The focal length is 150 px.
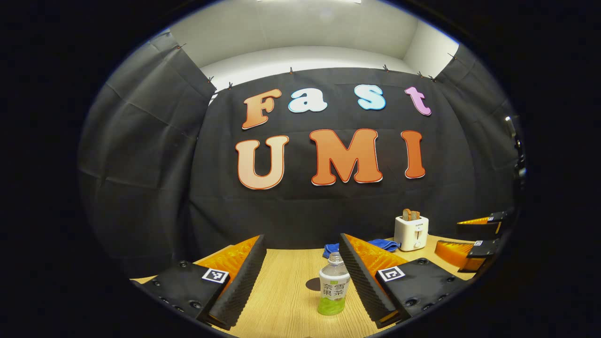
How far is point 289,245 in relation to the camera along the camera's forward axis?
0.645 meters

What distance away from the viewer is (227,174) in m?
0.734

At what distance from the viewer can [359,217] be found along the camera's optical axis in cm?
63.7

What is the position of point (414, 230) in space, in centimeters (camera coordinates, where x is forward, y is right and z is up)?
(43.4, 46.5, -27.3)

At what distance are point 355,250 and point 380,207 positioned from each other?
2.141 feet

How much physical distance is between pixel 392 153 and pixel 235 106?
1000 mm

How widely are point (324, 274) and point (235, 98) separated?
1151 millimetres

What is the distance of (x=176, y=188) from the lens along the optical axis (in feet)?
2.057

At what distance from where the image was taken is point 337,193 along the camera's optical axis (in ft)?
2.161

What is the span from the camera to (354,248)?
0.103 m

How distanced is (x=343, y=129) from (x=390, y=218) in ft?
1.900

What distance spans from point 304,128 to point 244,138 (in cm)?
33.7

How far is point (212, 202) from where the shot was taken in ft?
2.320

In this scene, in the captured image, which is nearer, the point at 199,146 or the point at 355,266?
the point at 355,266

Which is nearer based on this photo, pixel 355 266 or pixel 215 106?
pixel 355 266

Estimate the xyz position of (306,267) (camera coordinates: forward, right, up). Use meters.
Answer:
(0.468, 0.026, -0.424)

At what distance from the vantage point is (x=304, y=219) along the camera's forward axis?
65.5 cm

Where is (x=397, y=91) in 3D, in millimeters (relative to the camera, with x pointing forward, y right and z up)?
(737, 676, 628)

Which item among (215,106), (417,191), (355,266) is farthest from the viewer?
(215,106)

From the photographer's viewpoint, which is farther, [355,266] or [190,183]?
[190,183]

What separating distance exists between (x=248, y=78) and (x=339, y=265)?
1391 millimetres

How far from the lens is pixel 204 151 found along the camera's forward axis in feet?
2.592

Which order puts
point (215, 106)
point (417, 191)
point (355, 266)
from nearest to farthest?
1. point (355, 266)
2. point (417, 191)
3. point (215, 106)
